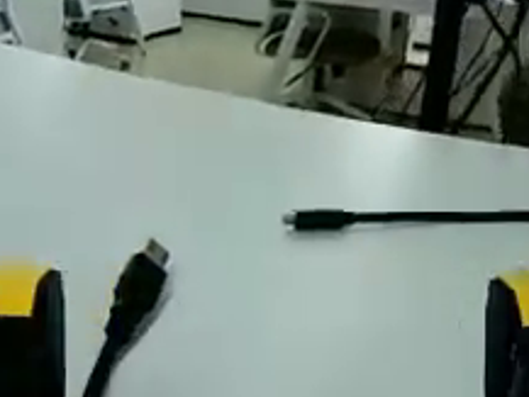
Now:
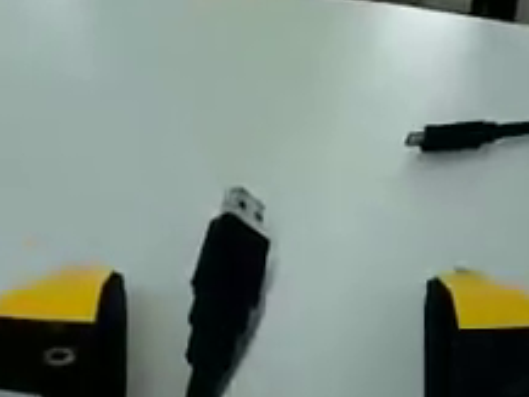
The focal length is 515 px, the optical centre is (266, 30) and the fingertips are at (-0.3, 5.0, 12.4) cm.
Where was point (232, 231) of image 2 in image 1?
[140, 264]
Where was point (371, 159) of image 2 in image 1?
[255, 230]
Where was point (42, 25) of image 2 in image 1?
[10, 103]
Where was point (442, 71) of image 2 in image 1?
[334, 170]
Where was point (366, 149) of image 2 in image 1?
[261, 223]
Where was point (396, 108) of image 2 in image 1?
[286, 196]
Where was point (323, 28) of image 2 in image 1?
[245, 130]
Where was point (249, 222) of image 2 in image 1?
[155, 261]
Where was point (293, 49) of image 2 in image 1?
[219, 148]
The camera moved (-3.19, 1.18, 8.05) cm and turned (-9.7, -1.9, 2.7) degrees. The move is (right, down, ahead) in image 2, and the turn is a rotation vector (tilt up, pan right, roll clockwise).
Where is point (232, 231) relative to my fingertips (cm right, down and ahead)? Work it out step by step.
Same point in image 1: (140, 264)
Lens distortion: too large to triangulate
Depth ≈ 12.2 cm
Right of the camera ≈ -0.9 cm
Down from the camera ≈ 5.0 cm
From the fingertips = (right, down, depth) - fingertips = (-0.9, 5.0, 12.2) - (-0.3, 5.0, 12.4) = (-0.6, 0.0, -0.2) cm
Between the fingers? yes
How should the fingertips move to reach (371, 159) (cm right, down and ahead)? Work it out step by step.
Same point in image 1: (255, 230)
Lens distortion: large, but it has little effect on this depth
Without the rotation = (255, 230) rotated by (9.7, 1.9, -2.7) degrees = (279, 135)
Parallax in x = 279 - 371 = -92 px
Pixels from centre = 279 - 266 = 13 px
Depth = (focal length × move right - pixels from centre × move ahead) / parallax = (515 × (-3.19) - 13 × 8.05) / (-92) = (-1642.85 - 104.65) / (-92) = -1747.5 / (-92) = 19.0 cm
Right of the camera ≈ 4.0 cm
Down from the camera ≈ 4.9 cm
From the fingertips = (right, down, depth) - fingertips = (4.0, 4.9, 19.0) - (-0.3, 5.0, 12.4) = (4.3, -0.1, 6.6) cm
Between the fingers? no
